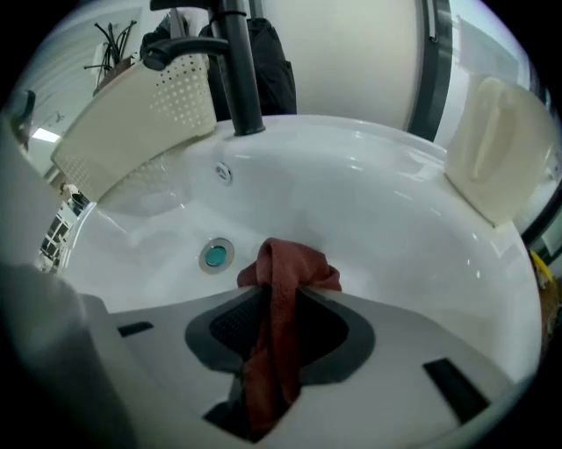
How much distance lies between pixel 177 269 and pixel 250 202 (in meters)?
0.168

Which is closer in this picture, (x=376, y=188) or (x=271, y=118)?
(x=376, y=188)

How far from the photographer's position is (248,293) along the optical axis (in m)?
0.090

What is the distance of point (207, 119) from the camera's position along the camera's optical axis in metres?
0.164

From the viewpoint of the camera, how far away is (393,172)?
0.076 meters

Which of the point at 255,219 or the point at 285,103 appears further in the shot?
the point at 285,103

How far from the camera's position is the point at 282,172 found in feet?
0.396

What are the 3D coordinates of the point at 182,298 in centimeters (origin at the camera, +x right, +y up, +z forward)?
(-14.3, -11.4, 15.6)

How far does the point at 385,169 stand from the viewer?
79mm

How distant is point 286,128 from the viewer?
0.144m

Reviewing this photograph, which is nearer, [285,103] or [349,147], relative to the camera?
[349,147]

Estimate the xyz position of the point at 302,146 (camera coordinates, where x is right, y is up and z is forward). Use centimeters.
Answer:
(2.3, 7.0, 11.2)

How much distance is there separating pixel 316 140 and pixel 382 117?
85.5 centimetres

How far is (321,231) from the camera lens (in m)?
0.132

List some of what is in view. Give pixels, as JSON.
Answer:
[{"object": "rust-red towel", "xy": [286, 261]}]

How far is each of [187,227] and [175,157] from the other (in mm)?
131

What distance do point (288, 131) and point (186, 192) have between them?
23.9 cm

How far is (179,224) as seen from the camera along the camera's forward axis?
23.3cm
